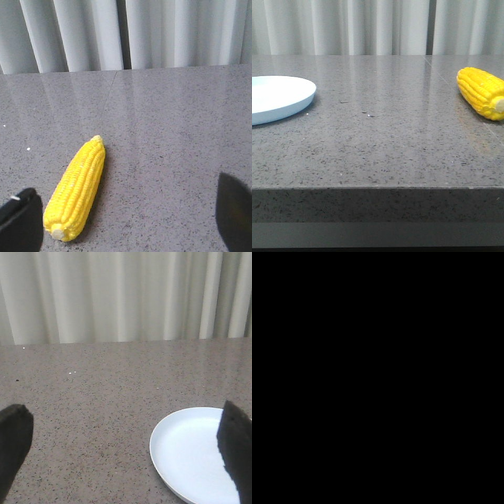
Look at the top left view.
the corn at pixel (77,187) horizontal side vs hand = Left.
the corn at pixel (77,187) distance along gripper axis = 19 cm.
